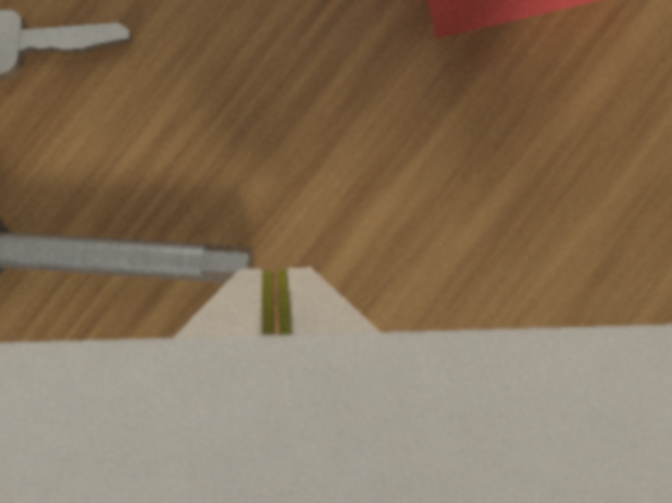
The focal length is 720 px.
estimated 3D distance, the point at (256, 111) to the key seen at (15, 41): 2.7 inches
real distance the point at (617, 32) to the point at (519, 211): 1.8 inches
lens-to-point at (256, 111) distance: 6.8 inches
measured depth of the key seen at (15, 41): 7.1 inches
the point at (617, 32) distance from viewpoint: 6.4 inches
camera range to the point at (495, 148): 6.4 inches
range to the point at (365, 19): 6.8 inches
